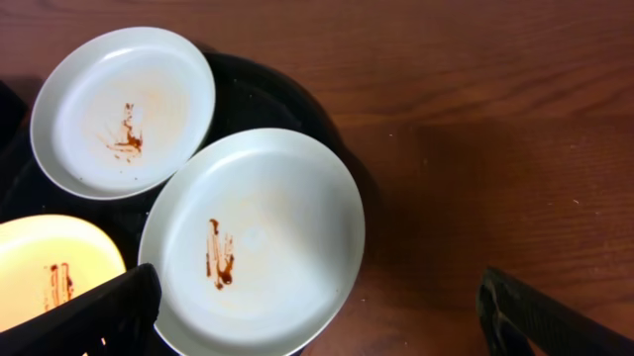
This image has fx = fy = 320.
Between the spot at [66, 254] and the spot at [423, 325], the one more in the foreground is the spot at [423, 325].
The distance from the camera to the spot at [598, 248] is 24.4 cm.
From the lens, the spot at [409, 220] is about 26.9 cm away.
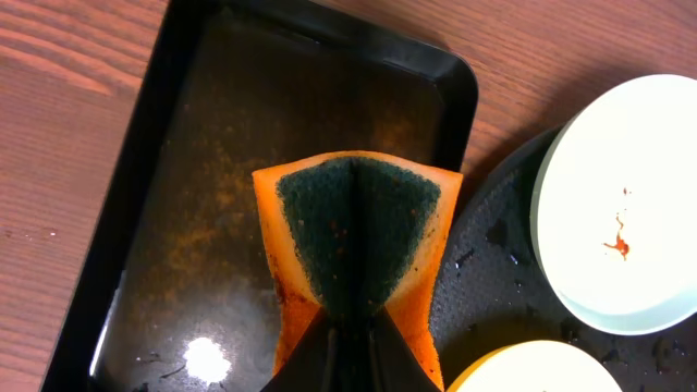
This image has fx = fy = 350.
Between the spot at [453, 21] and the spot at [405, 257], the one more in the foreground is the spot at [405, 257].
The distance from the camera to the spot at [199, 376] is 22.1 cm.
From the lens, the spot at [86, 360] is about 20.2 cm away.
